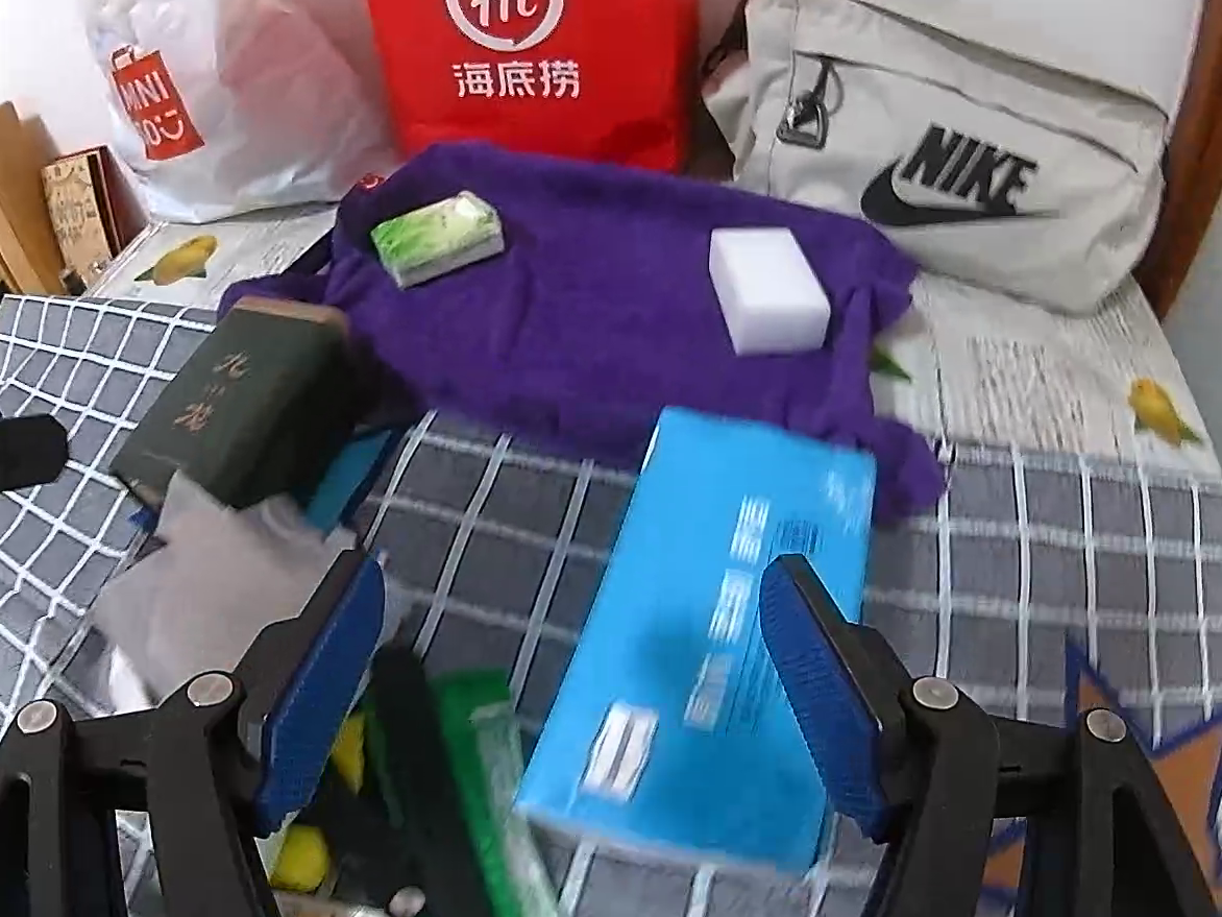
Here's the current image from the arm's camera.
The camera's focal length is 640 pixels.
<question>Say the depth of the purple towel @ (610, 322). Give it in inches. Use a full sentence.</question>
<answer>The z-distance from the camera to the purple towel @ (610, 322) is 14.1 inches.</answer>
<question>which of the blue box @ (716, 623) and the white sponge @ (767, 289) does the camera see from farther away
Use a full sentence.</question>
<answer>In terms of distance to the camera, between the blue box @ (716, 623) and the white sponge @ (767, 289) the larger belongs to the white sponge.</answer>
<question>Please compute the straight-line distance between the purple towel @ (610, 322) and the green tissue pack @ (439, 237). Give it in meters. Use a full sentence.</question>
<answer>The actual distance between the purple towel @ (610, 322) and the green tissue pack @ (439, 237) is close to 0.121 meters.</answer>
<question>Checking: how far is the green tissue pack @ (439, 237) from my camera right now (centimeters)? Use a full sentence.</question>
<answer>The estimated depth of the green tissue pack @ (439, 237) from the camera is 38.4 centimeters.</answer>
